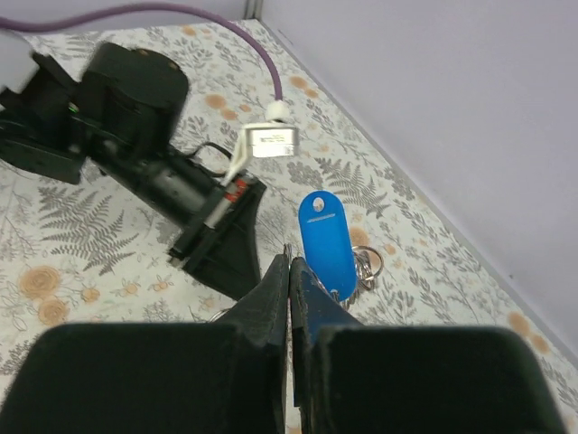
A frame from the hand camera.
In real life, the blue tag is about 4.2 cm long.
